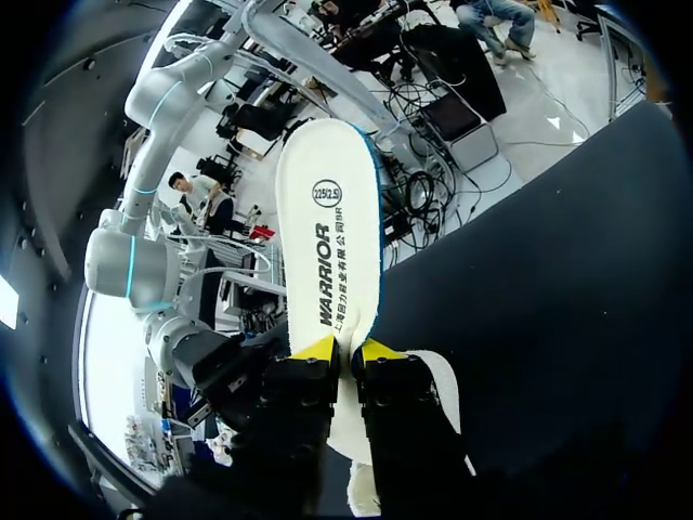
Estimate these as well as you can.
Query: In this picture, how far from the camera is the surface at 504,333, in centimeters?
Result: Depth: 17.6 cm.
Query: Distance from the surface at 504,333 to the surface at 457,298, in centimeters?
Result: Best guess: 6.5 cm.
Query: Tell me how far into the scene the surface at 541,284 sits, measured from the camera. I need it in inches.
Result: I'd say 6.4 in.
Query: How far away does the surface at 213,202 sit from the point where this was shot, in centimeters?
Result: 199.7 cm from the camera.
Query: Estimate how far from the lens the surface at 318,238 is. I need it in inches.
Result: Close to 4.4 in.
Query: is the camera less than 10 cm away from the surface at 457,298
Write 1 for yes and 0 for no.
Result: 0
